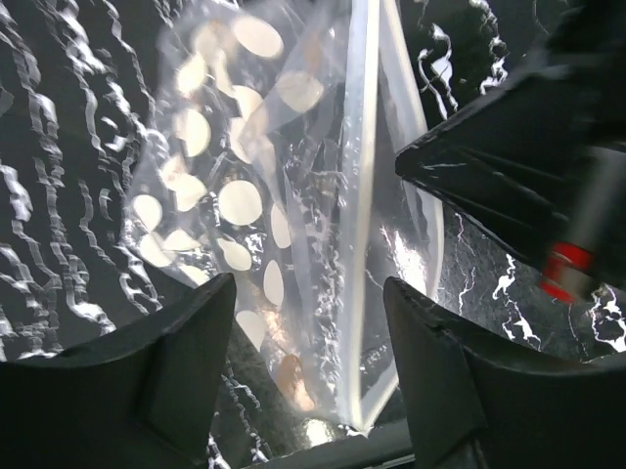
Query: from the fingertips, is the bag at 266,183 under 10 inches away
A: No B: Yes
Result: B
